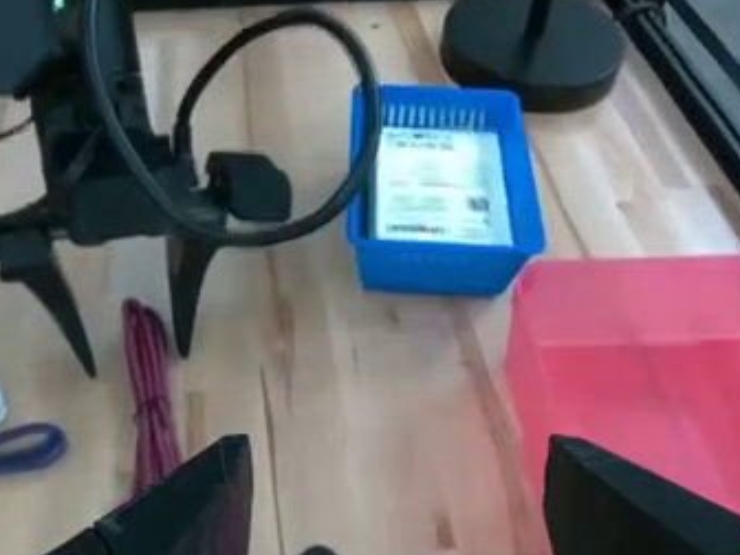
**Hey, can you tell whether the gripper is left or right of the pink bin at pixel [712, 364] in this picture?**
Left.

**What should the robot do to move the pink bin at pixel [712, 364] to where the blue bin at pixel [415, 267] is? Give the distances along the camera's left/right, up/down and forward/back. I need it in millimeters.**
Left: 179 millimeters, then up: 58 millimeters, then back: 1 millimeter.

